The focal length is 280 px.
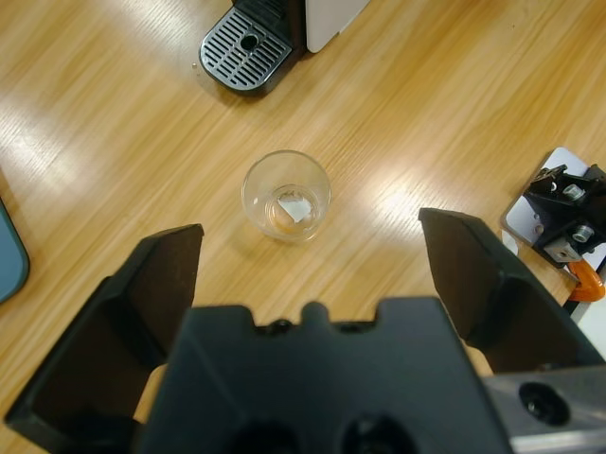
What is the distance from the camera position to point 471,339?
0.286 ft

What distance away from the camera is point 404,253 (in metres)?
0.299

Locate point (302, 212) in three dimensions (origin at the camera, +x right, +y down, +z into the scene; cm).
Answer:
(-0.7, -3.6, 30.3)

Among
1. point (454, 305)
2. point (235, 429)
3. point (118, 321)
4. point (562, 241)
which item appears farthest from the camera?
point (562, 241)

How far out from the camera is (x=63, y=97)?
1.031ft

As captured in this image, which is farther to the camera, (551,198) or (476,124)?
(476,124)

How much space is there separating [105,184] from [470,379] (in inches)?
14.63

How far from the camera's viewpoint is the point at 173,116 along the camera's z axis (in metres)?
0.312

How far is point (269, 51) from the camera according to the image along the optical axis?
29.0cm

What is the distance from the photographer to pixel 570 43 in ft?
1.036

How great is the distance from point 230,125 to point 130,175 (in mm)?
123

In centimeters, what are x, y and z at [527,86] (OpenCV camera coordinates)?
(24.7, -17.9, 31.2)

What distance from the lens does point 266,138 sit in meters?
0.310

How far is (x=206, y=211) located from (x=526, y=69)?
394 mm

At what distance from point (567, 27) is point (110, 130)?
54.7 centimetres

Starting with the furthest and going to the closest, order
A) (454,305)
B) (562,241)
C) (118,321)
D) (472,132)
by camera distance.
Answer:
1. (472,132)
2. (562,241)
3. (454,305)
4. (118,321)

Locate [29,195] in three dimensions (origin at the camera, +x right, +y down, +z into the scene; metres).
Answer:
(-0.312, -0.056, 0.306)

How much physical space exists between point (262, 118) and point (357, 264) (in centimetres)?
19.1

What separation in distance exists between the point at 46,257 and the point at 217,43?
0.964ft

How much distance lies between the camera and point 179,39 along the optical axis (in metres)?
0.319

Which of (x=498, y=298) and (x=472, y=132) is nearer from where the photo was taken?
(x=498, y=298)

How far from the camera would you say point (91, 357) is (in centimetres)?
6.6

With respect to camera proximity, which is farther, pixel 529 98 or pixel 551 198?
pixel 529 98
